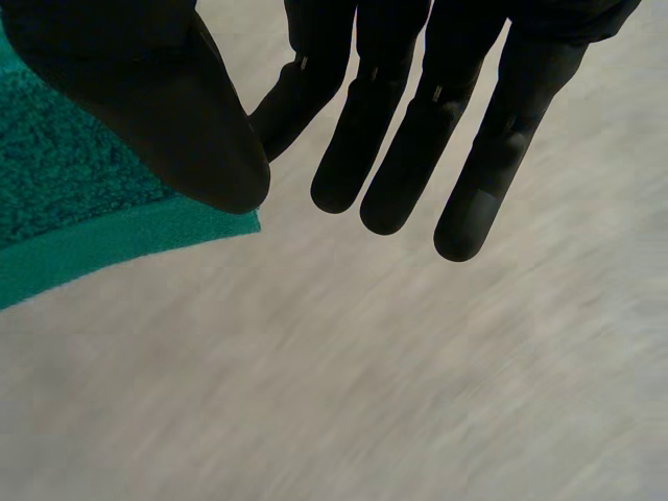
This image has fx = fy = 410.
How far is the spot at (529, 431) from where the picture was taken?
568 millimetres

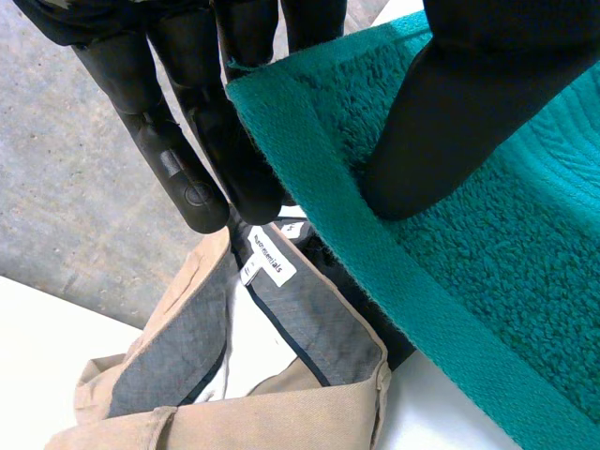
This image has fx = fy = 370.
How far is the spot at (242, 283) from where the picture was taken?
266 millimetres

